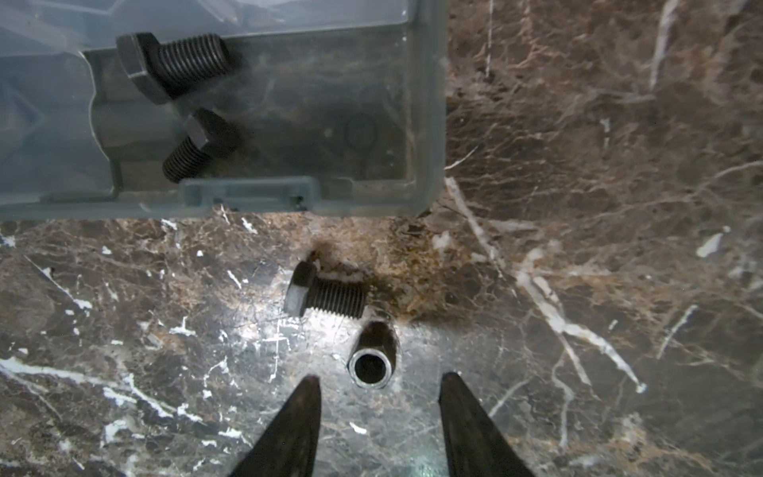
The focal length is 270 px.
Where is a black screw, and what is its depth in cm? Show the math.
Location: (326, 295)
Edges: (289, 283), (364, 308)
Apparent span = √((364 - 289)² + (308 - 283)²) = 79 px
Actual span ≈ 3.4 cm
Distance = focal length · actual span / apparent span = 270 · 3.4 / 79 = 11.6 cm
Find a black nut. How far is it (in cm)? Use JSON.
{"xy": [372, 360], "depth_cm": 12.9}
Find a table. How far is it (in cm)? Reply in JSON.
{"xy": [618, 289], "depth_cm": 12.1}
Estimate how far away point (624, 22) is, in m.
0.104
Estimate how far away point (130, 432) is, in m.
0.157
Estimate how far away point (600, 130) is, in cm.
11.1
